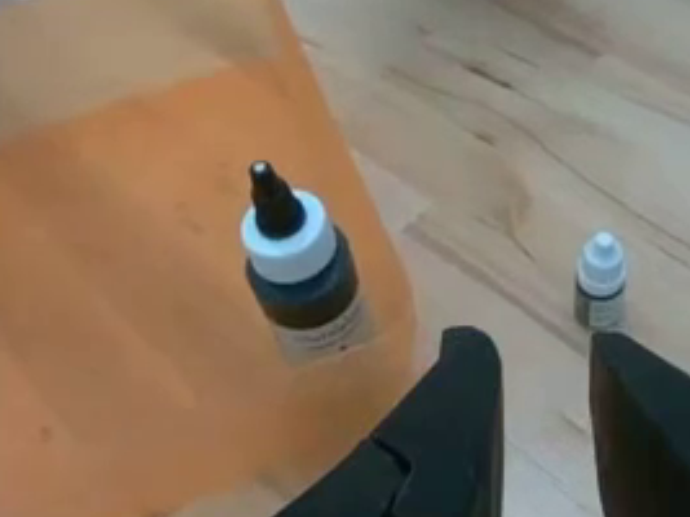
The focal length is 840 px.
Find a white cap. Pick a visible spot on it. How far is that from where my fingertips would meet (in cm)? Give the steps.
Where the fingertips would meet: pixel (549, 365), depth ~ 10.9 cm
White cap: pixel (603, 272), depth ~ 31.6 cm
Ahead = object depth - fingertip depth = 31.6 - 10.9 = 20.7 cm
Right of the fingertips ~ 4.0 cm
Down from the fingertips ~ 0.1 cm
Total distance = sqrt(ahead**2 + right**2 + down**2) = sqrt(20.7**2 + 4.0**2 + 0.1**2) = 21.1 cm
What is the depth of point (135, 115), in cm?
44.8
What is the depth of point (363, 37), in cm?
47.2
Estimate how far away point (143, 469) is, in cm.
30.1
